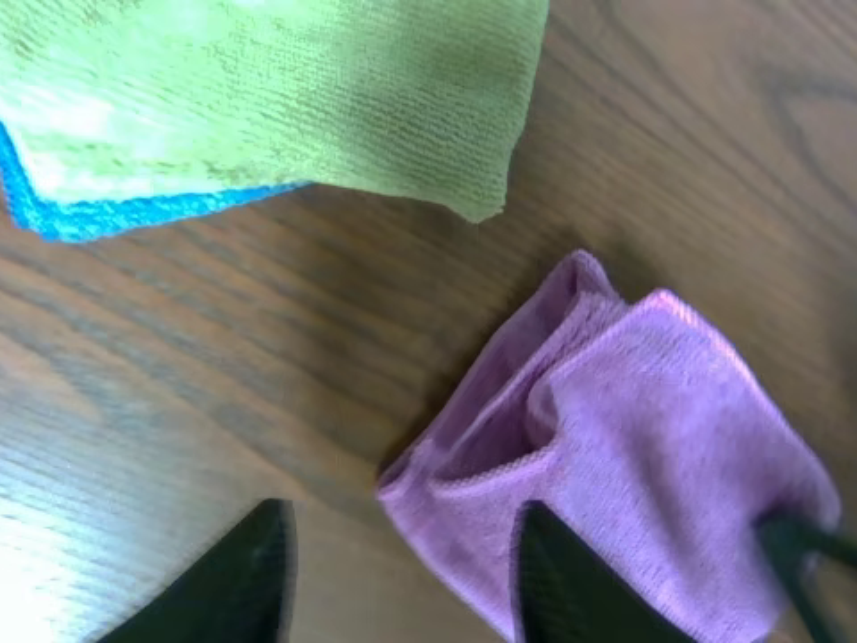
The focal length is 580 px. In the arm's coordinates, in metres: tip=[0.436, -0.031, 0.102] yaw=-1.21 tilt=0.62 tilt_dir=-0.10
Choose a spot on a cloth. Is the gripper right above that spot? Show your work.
Cloth: pixel (609, 418)
Where the gripper would land: (295, 448)
Gap right in the image ~ 0.100 m
Gap up in the image ~ 0.012 m
Image right, in the arm's axes = (cos(yaw), sin(yaw)) = (cos(-1.21), sin(-1.21)) = (0.353, -0.936)
Image up, in the arm's axes = (-sin(yaw), cos(yaw)) = (0.936, 0.353)
Move = gap right * image right + gap up * image up = 0.100 * (0.353, -0.936) + 0.012 * (0.936, 0.353) = (0.047, -0.089) m
New position = tip + move = (0.436, -0.031) + (0.047, -0.089) = (0.483, -0.120) m
Length of the move = sqrt(0.047**2 + (-0.089)**2) = 0.101 m
Lined up (within 0.02 m)? 0.101 >= 0.02, so no
